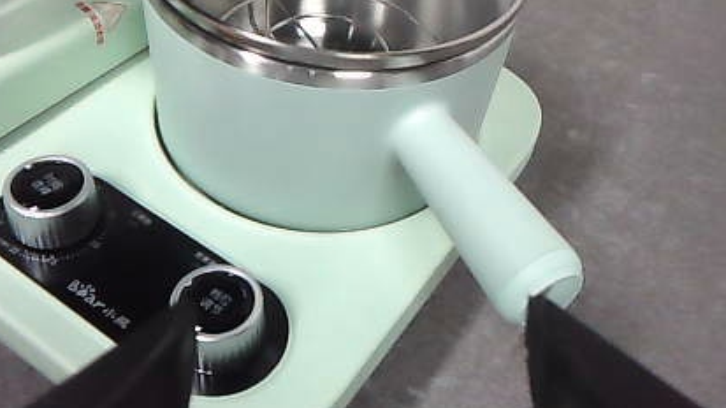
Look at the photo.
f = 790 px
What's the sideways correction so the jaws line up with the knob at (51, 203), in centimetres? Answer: Left: 11.7 centimetres
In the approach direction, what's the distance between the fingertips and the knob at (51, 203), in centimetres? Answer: 16.8 centimetres
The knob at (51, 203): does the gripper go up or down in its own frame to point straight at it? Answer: Down
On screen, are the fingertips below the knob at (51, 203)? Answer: Yes
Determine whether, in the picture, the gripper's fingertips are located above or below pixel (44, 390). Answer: Above
